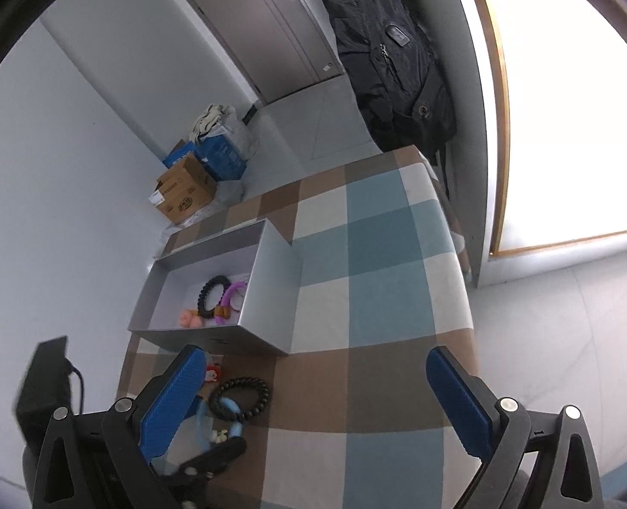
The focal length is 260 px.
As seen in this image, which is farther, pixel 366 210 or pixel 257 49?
pixel 257 49

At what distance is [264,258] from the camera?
201mm

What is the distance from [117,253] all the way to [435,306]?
4.030 ft

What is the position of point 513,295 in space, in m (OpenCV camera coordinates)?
(0.482, 0.091, 0.501)

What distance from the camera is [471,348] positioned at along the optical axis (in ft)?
0.465

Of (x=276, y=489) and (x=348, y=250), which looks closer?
(x=276, y=489)

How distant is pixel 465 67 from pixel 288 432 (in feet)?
1.392

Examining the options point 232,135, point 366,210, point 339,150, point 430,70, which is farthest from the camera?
point 232,135

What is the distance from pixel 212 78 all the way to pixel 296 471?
243.3cm

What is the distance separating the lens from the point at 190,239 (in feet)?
1.333

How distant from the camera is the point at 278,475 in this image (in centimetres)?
14.1

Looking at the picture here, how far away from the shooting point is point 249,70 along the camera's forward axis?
2.003 meters

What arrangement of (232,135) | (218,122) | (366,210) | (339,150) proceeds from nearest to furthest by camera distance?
1. (366,210)
2. (339,150)
3. (218,122)
4. (232,135)

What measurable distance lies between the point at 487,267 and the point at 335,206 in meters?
0.410

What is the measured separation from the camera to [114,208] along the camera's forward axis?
94.7cm

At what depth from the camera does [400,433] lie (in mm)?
130

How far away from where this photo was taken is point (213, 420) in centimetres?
19.2

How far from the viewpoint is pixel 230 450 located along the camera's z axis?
138 mm

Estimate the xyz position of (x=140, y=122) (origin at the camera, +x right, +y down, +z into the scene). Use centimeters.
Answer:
(-97.1, -76.4, 112.4)

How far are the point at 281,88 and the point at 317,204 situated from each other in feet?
7.973

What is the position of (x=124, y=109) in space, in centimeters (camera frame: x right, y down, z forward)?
(-102.8, -81.1, 100.9)

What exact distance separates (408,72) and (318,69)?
7.128ft

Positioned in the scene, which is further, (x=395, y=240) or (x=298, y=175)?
(x=298, y=175)
